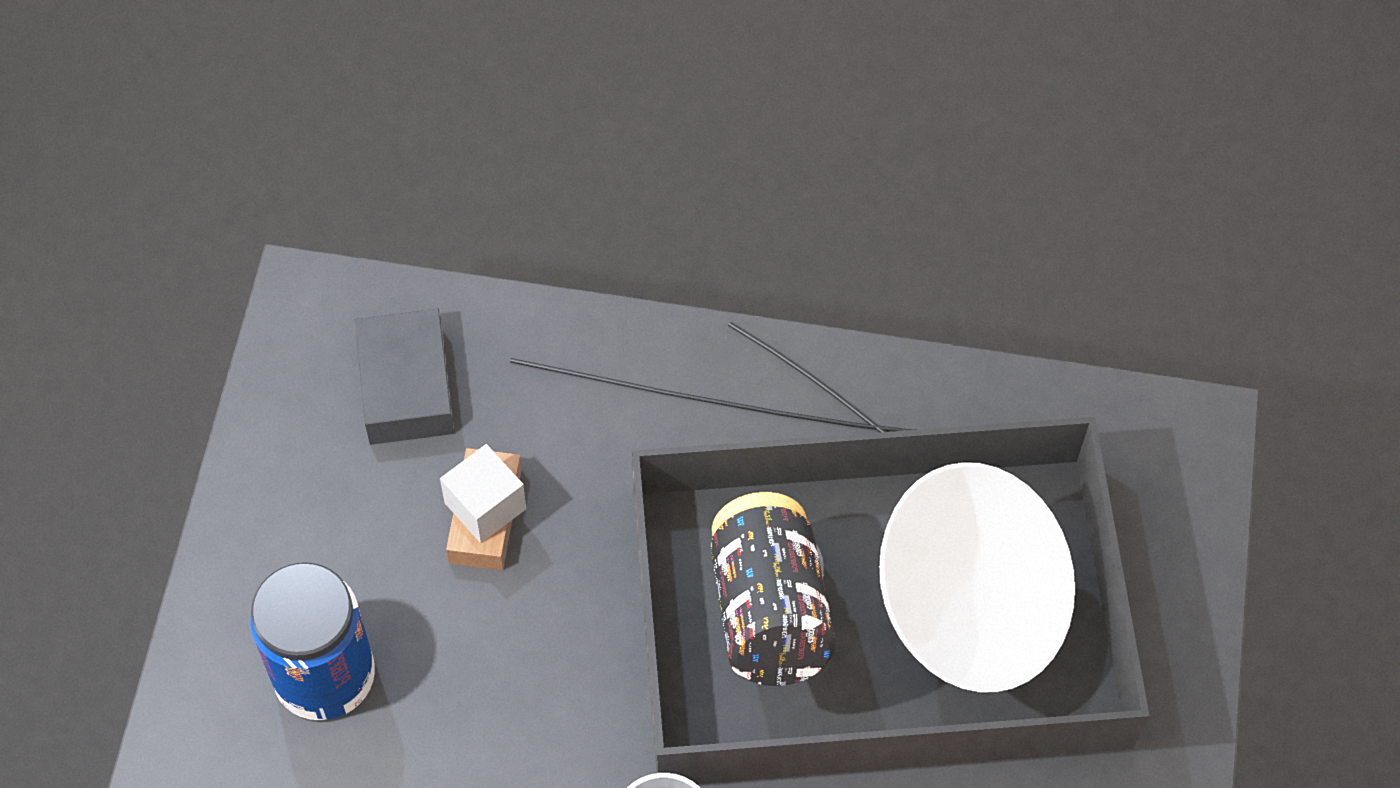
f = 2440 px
Range to the jar seen at 771,590, in m? Tell me briefly.
1.8 meters or so.
quick q: the bowl seen at 977,577 under 4 meters from the cam?
yes
How far from the camera would you say the box seen at 404,376 is, in m? Tell me briefly.
The box seen at 404,376 sits about 2.0 meters away.
So how much further back is the spot at 457,253 than the spot at 698,327, then, in m? Tell me briefly.
Around 0.8 meters, I think.
Work out how far the spot at 642,289 is from the camera's viewpoint. Report lengths in m. Tell me briefly.
2.9 meters from the camera.
Would you say the spot at 703,702 sits under 2.8 meters away from the camera?
yes
Under 3.1 meters from the camera, the spot at 894,466?
yes
Depth reading at the spot at 1112,517, in m? Tell me briefly.
I'd estimate 2.0 meters.
